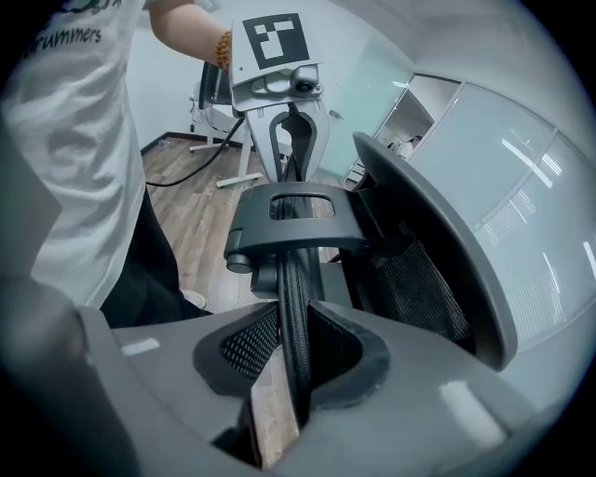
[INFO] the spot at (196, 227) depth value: 1153 millimeters
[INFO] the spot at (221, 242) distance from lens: 1185 millimeters
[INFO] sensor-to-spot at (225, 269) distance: 1070 millimeters
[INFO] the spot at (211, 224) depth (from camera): 1239 millimeters
